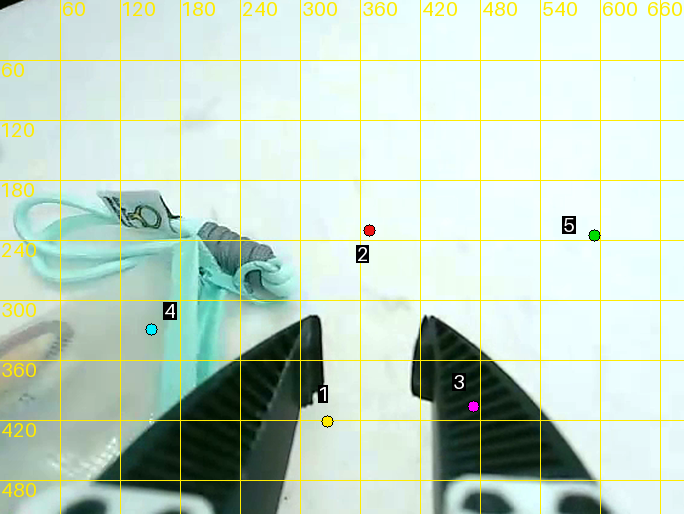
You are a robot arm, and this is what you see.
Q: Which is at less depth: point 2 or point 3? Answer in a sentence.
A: Out of point 2 and point 3, closest to the camera is point 3.
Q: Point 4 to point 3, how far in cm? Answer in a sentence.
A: The straight-line distance between point 4 and point 3 is 16.4 centimetres.
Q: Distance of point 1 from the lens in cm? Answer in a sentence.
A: The range from the camera to point 1 is 21.5 centimetres.
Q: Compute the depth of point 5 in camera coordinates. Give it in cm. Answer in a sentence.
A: The range from the camera to point 5 is 22.4 centimetres.
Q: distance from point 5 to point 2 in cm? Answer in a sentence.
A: The segment joining point 5 and point 2 has a length of 9.4 centimetres.
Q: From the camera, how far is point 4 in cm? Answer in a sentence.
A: The camera sees point 4 at a depth of 23.0 centimetres.
